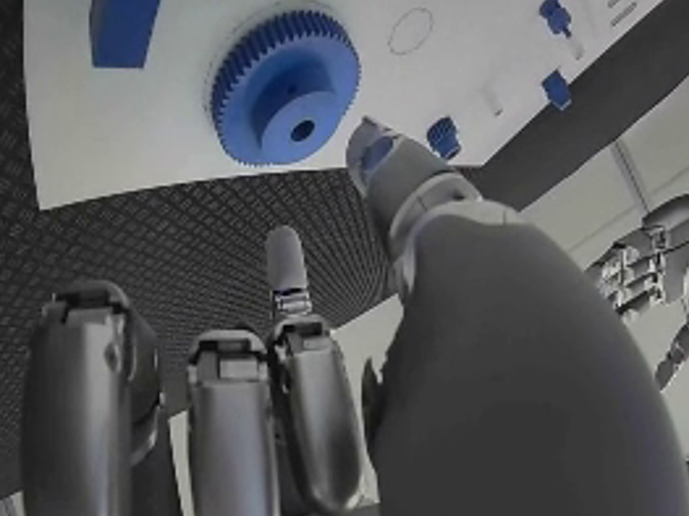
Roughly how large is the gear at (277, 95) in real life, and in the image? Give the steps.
Physical size ≈ 5.8 cm
Edges: (231, 158), (335, 20)
Size in pixels = √((335 - 231)² + (158 - 20)²) = 173 px
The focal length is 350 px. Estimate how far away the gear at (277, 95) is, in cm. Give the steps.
Depth = focal length × physical size / size in pixels = 350 × 5.8 / 173 = 11.7 cm
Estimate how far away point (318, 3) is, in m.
0.107
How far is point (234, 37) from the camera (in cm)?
10.0
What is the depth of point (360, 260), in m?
0.484
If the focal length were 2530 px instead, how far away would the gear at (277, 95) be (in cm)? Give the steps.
Depth = focal length × physical size / size in pixels = 2530 × 5.8 / 173 = 84.8 cm
